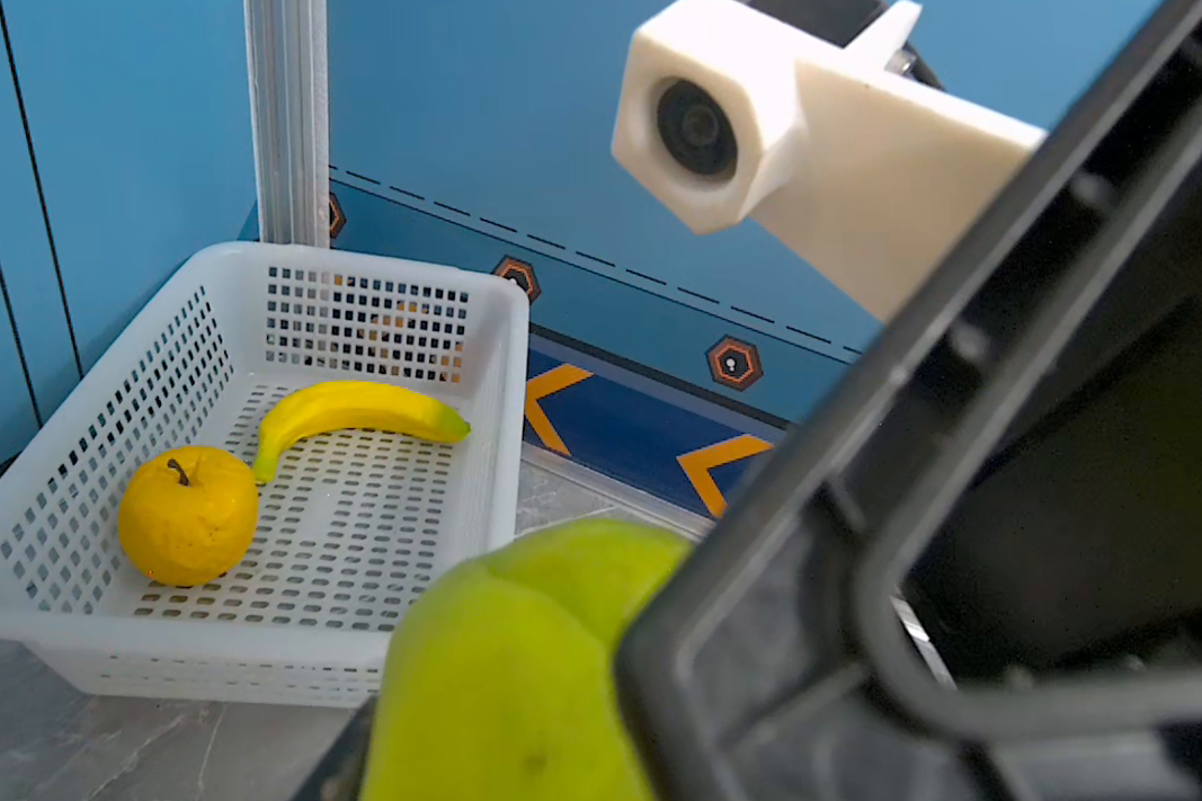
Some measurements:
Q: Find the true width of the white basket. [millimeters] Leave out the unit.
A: 267
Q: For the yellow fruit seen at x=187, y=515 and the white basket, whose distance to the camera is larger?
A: white basket
